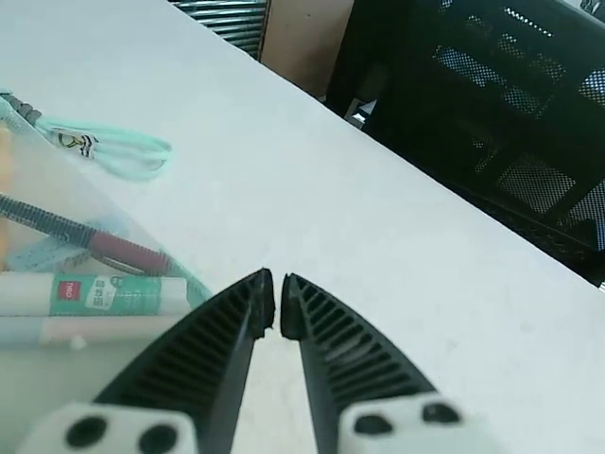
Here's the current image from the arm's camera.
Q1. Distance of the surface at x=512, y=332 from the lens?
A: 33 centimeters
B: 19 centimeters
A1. A

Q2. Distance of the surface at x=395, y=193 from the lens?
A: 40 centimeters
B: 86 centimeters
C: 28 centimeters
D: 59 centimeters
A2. A

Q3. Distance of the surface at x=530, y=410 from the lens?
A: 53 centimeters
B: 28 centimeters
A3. B

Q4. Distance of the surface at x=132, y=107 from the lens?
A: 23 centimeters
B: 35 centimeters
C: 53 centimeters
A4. B

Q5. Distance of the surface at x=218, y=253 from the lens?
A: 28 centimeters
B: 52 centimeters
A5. A

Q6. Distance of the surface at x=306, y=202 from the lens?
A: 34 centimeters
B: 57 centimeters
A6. A

